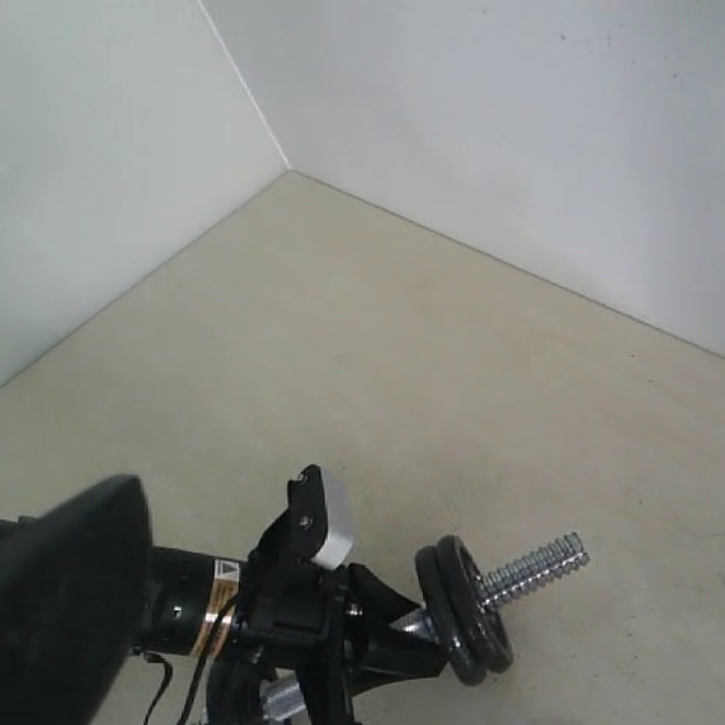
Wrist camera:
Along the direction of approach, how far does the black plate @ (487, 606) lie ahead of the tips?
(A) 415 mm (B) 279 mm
B
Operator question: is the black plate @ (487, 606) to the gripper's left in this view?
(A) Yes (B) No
B
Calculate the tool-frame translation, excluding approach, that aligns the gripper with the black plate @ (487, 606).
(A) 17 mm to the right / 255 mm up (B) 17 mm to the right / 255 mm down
B
